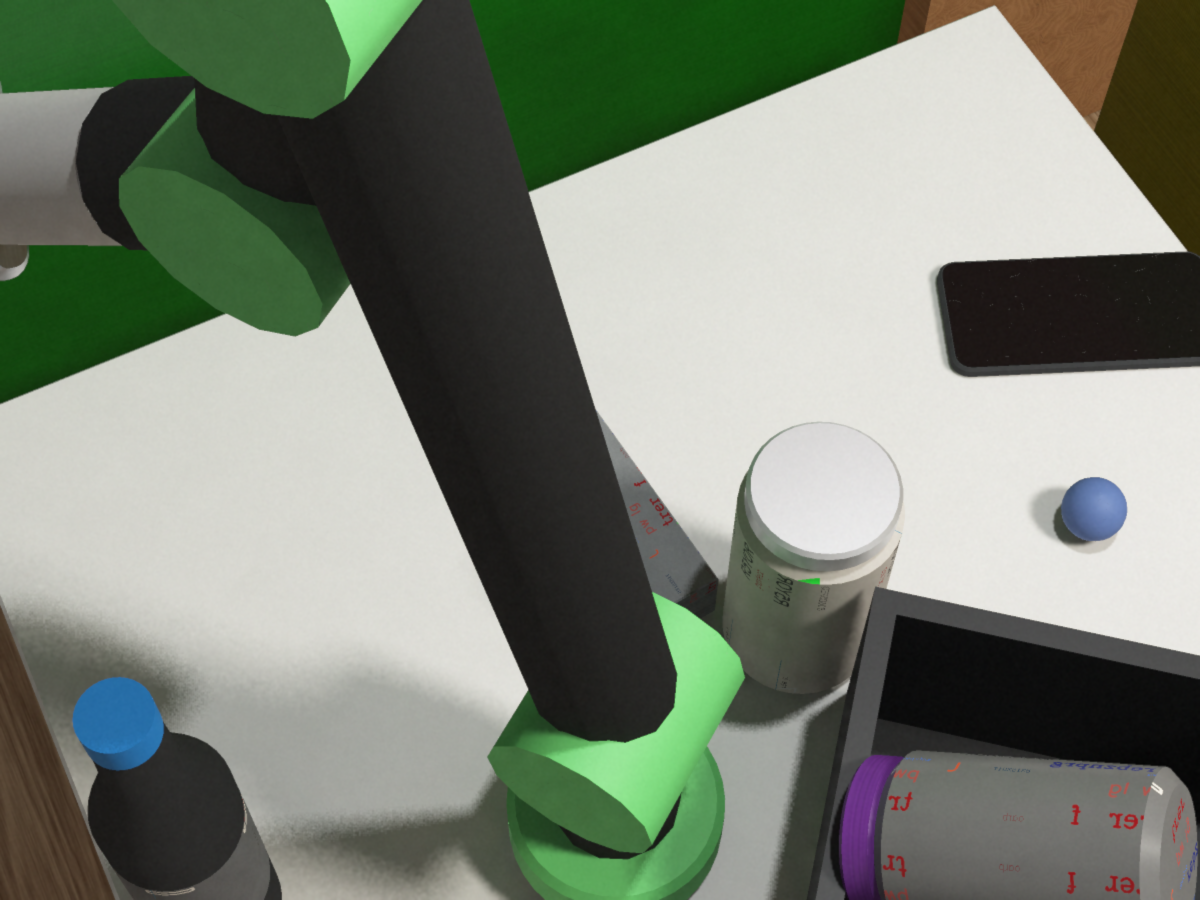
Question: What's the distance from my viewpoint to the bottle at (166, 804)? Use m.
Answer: 0.786 metres.

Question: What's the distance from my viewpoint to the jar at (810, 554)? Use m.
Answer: 0.868 metres.

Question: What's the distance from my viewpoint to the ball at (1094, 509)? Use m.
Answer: 1.011 metres.

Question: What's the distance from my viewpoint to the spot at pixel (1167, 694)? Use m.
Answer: 0.889 metres.

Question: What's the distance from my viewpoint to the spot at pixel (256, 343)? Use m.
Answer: 1.096 metres.

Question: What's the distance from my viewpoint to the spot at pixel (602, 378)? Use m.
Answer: 1.085 metres.

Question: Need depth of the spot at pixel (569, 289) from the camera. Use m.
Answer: 1.113 metres.

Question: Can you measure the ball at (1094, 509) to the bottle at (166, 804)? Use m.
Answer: 0.484 metres.

